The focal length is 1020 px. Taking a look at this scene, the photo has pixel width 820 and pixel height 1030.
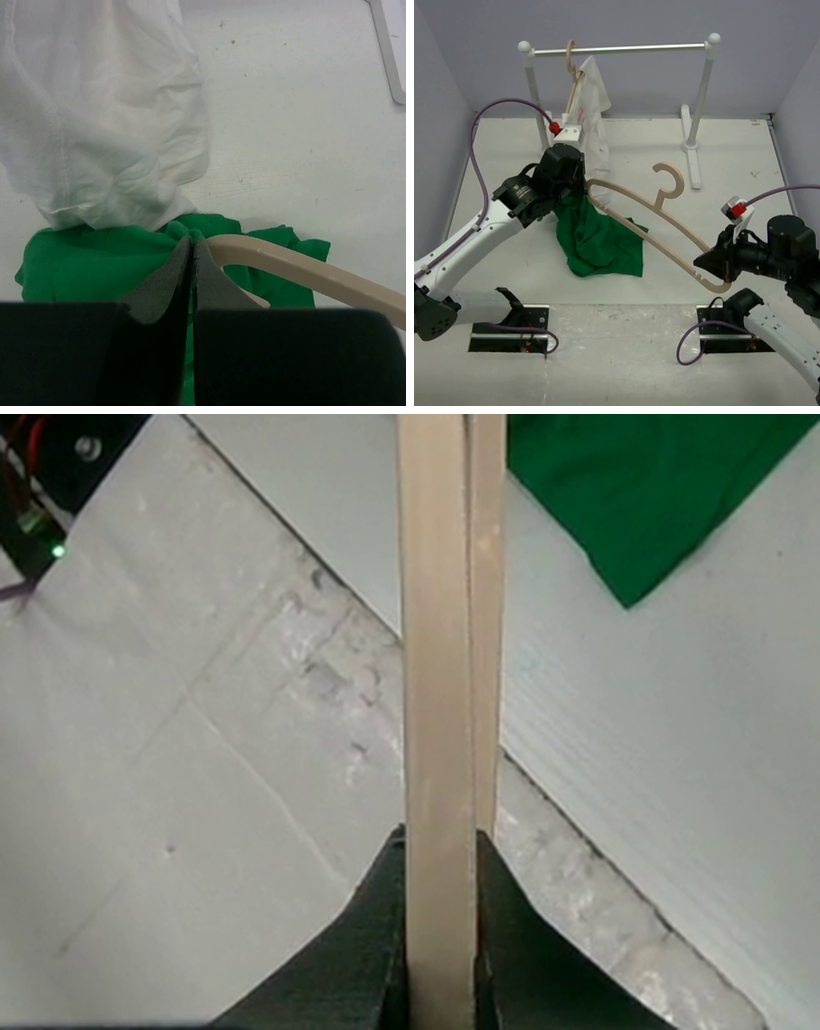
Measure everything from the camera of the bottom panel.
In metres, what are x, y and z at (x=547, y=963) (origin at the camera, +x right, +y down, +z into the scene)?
(0.013, 0.022, 0.095)

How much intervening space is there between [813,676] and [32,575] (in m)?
0.41

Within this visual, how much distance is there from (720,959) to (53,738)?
0.35 meters

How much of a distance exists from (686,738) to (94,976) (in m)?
0.31

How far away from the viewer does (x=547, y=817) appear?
0.41 metres

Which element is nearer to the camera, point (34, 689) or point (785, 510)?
point (785, 510)

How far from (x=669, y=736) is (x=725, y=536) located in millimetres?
83

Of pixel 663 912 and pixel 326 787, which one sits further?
pixel 326 787

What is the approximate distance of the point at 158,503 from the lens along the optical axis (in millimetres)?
523

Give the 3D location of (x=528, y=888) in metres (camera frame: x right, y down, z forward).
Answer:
(0.048, 0.067, 0.411)

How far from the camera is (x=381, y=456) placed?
475 mm

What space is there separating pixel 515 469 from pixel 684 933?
0.659 feet

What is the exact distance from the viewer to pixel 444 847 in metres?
0.10

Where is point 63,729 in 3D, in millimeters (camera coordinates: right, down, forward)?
(-179, 3, 534)

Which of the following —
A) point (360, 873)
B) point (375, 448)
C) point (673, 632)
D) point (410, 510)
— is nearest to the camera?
point (410, 510)

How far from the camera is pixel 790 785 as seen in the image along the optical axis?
37.7cm

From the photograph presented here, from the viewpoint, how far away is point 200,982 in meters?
0.48

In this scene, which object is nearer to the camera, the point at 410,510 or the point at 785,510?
the point at 410,510

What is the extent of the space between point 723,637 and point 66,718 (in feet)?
1.09

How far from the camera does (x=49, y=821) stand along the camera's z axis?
1.739 feet

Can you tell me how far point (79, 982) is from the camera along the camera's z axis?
0.51m

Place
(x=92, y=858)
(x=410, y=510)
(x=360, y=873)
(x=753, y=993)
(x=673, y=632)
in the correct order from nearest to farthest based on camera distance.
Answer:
(x=410, y=510)
(x=753, y=993)
(x=673, y=632)
(x=360, y=873)
(x=92, y=858)

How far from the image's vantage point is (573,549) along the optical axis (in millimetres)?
427
